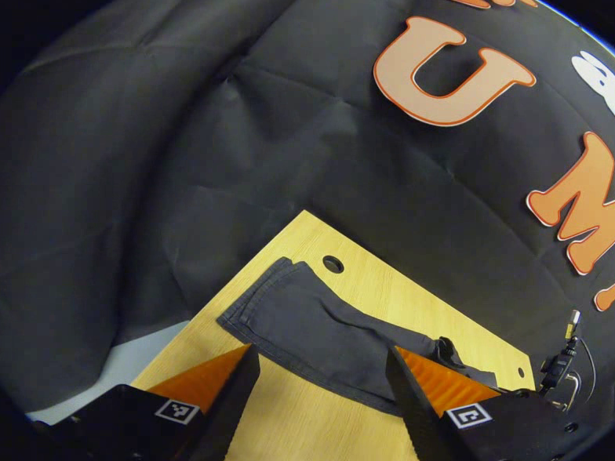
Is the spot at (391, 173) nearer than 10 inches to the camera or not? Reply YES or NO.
NO
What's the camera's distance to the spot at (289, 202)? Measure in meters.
roughly 0.754 meters
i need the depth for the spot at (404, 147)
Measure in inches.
roughly 21.2 inches
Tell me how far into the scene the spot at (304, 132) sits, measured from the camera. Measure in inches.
roughly 24.3 inches
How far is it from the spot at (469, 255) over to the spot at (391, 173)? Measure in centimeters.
roughly 32.6 centimeters
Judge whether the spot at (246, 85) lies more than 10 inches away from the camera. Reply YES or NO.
YES
